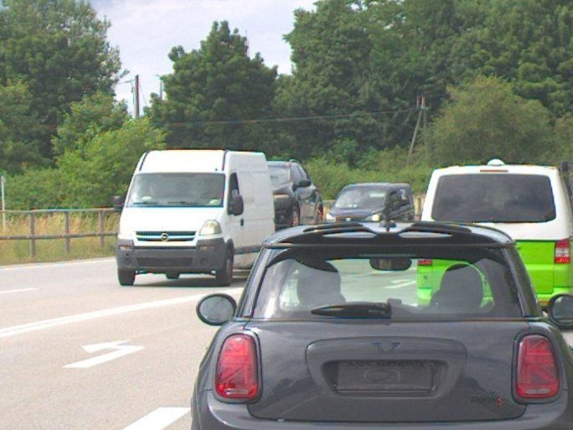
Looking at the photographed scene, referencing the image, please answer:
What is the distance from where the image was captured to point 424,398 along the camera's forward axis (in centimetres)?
1167

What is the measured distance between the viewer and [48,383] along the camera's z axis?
24.0 meters

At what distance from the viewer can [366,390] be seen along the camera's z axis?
11693mm

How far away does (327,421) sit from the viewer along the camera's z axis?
11650mm

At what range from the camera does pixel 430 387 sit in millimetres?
11755

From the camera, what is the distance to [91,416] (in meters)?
20.2

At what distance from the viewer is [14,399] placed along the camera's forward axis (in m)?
21.9
